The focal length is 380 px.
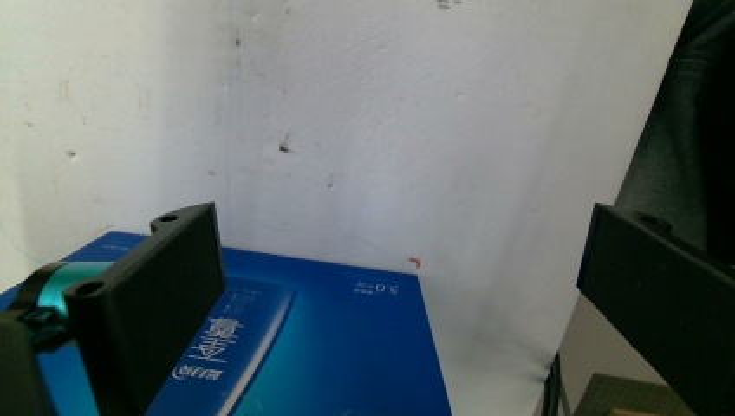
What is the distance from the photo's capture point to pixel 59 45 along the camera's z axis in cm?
24.7

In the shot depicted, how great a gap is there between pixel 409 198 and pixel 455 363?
0.540ft

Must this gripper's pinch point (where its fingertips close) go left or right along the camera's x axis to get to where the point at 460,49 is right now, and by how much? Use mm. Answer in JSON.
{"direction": "right", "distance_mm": 53}

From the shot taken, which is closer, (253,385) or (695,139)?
(253,385)

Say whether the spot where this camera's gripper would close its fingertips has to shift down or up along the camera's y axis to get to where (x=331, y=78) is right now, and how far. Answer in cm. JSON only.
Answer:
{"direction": "up", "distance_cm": 9.6}

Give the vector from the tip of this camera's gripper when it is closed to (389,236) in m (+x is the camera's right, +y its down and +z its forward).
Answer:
(0.007, 0.015, 0.184)

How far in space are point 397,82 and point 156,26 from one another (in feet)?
0.535

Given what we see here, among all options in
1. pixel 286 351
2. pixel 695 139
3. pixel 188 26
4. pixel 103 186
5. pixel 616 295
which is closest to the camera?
pixel 616 295

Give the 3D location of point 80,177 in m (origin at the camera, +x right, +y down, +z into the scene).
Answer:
(-0.213, -0.023, 0.277)

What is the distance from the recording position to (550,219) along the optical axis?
297 millimetres

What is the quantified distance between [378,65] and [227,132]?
0.116m

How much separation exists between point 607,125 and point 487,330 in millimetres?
190

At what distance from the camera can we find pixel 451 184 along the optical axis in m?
0.285

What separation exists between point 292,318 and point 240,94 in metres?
0.155

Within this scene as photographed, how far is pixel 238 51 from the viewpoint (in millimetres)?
251

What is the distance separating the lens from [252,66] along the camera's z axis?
25.4 centimetres

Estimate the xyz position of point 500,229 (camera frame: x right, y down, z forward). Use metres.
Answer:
(0.105, 0.017, 0.298)

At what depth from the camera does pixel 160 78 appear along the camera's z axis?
255 mm

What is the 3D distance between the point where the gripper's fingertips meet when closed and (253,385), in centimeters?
11.8

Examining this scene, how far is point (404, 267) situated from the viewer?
30.8 centimetres

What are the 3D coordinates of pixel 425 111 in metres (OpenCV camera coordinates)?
(0.041, -0.068, 0.267)

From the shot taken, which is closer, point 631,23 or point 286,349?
point 286,349

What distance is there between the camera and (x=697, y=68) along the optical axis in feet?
1.135

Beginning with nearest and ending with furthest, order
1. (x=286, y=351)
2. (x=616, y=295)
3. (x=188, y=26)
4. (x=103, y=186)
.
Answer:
(x=616, y=295) < (x=286, y=351) < (x=188, y=26) < (x=103, y=186)

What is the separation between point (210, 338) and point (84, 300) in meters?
0.157

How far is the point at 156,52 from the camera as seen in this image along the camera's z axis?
25.0 centimetres

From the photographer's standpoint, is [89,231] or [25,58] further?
[89,231]
